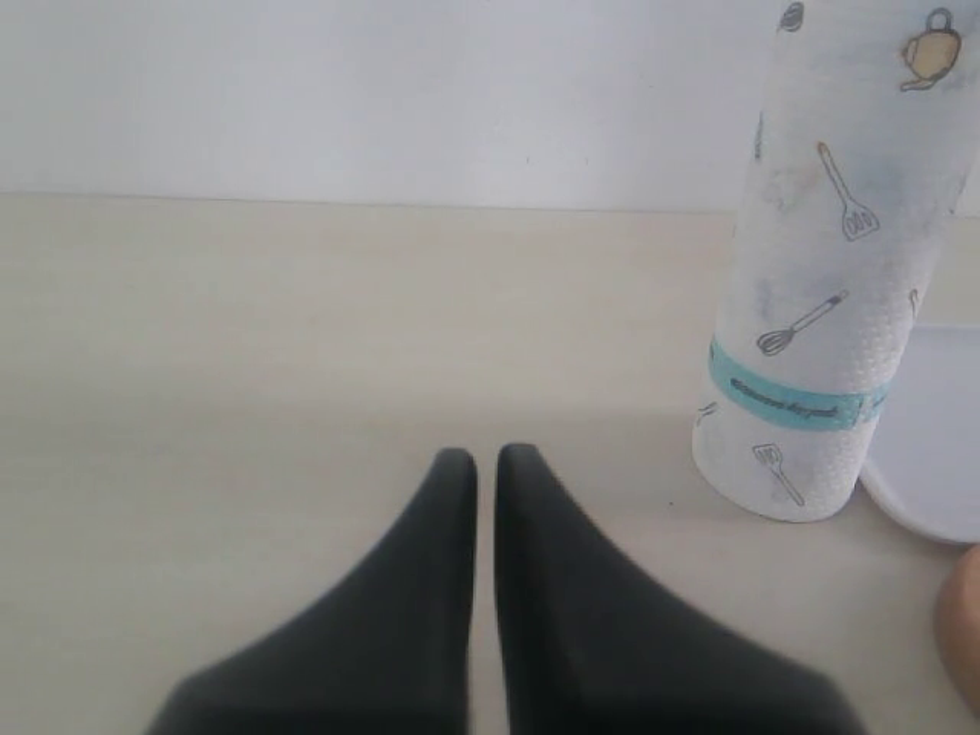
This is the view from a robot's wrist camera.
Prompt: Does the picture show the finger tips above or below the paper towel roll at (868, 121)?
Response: In the picture, the finger tips are below the paper towel roll at (868, 121).

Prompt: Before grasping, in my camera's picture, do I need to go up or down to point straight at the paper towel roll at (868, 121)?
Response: Should be up.

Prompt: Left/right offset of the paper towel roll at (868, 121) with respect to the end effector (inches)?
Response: Roughly 5.3 in to the right.

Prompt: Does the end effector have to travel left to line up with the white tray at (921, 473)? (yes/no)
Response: no

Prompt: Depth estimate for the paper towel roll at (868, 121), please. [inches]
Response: Depth: 10.6 in.

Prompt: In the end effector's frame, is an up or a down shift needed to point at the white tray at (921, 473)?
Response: It's down in the gripper's frame.

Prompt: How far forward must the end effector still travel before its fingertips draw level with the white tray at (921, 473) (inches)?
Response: The white tray at (921, 473) is 9.7 in ahead.

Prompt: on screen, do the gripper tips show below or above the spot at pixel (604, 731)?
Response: The gripper tips appear above the spot at pixel (604, 731) in the picture.

